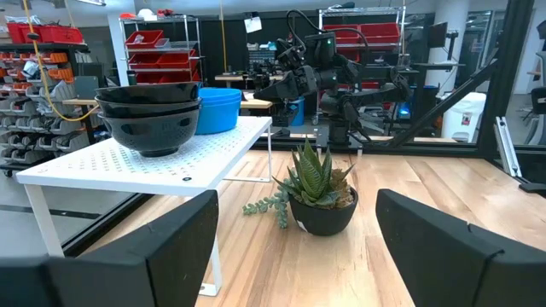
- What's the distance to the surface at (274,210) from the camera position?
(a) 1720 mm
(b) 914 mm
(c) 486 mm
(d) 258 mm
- c
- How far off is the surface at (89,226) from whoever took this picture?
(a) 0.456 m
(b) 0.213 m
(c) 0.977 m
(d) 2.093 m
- a
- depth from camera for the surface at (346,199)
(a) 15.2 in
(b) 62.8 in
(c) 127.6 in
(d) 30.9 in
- a
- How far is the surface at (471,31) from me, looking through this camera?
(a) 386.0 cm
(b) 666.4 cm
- a
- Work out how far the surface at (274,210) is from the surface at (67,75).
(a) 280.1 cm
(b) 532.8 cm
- a
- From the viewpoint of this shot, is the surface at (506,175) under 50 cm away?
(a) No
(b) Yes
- a
